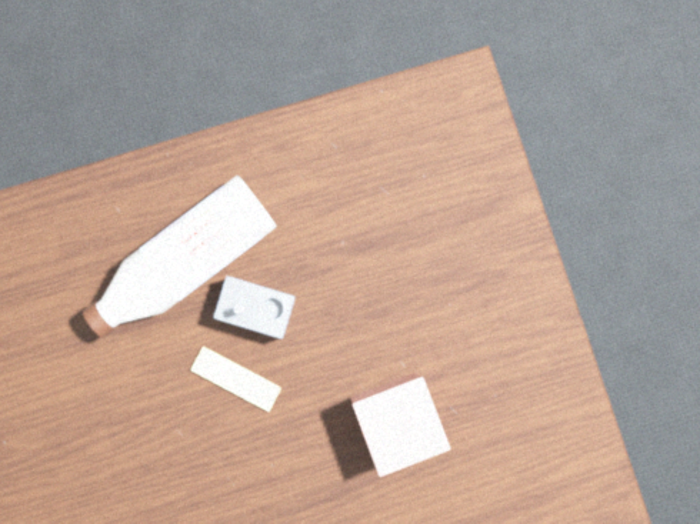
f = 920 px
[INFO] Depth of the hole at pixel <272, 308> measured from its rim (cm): 1.3
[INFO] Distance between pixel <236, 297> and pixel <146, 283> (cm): 7.8
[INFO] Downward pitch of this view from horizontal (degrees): 86
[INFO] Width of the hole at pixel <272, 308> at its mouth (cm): 1.9
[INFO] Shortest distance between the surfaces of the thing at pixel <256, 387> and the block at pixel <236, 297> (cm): 2.9
